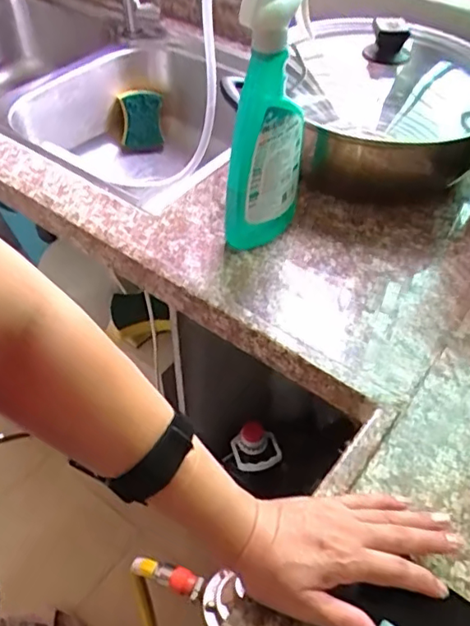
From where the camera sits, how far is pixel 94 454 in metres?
0.343

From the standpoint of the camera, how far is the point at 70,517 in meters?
1.229

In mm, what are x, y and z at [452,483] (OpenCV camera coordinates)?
(178, 139, 468)

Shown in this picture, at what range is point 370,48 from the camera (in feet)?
2.161

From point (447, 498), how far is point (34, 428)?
12.68 inches

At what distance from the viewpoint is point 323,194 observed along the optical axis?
71.5 cm

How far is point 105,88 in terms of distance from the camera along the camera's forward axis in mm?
923

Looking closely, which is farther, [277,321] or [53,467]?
[53,467]

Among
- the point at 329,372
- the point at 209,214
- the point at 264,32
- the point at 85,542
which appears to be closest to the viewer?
the point at 264,32

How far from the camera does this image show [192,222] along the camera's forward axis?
65.7cm

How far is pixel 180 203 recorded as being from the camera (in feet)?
2.222

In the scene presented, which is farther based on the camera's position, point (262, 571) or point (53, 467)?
point (53, 467)

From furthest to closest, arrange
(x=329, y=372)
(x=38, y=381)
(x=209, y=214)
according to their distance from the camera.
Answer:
(x=209, y=214) > (x=329, y=372) > (x=38, y=381)

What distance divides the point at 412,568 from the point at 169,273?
351 mm

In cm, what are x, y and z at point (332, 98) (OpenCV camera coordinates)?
(13.8, -30.5, 81.1)

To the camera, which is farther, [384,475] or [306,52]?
[306,52]

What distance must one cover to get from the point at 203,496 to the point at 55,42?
0.998 m

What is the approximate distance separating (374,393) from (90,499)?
928 mm

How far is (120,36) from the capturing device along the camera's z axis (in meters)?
0.972

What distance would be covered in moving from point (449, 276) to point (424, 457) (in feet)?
0.745

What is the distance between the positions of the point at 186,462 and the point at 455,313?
35.4 centimetres

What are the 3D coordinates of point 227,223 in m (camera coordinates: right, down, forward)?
(-0.008, -0.097, 0.621)

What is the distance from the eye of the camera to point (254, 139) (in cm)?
53.7
